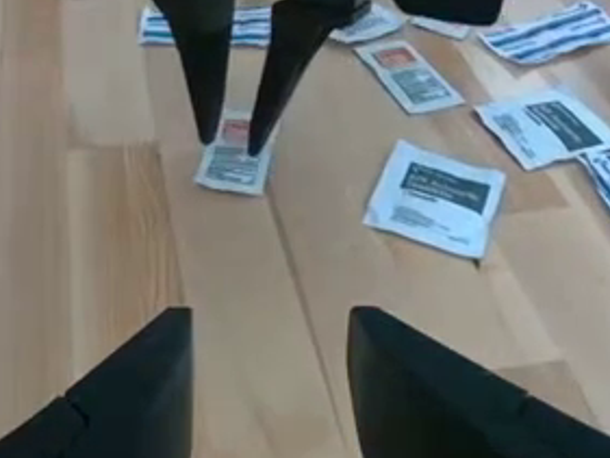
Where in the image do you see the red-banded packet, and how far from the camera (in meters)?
[235,170], 0.331 meters

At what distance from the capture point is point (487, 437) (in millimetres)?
68

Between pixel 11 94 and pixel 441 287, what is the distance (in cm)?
23.7

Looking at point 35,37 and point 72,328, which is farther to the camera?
point 35,37

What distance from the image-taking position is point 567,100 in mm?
389

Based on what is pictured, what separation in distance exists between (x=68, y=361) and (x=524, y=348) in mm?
171

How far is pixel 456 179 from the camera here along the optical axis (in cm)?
34.0

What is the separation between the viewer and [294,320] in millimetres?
275

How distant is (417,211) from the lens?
0.323 metres

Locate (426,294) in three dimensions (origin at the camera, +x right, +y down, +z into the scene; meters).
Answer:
(0.047, 0.026, 0.292)

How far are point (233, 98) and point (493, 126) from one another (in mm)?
133

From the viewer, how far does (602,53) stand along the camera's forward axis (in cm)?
43.0

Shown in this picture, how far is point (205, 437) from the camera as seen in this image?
23.8 centimetres

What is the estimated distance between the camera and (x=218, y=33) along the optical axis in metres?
0.292

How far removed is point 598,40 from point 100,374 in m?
0.425

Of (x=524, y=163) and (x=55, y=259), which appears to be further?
(x=524, y=163)

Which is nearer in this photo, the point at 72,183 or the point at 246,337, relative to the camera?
the point at 246,337

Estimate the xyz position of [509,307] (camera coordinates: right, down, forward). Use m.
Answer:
(0.079, 0.031, 0.292)
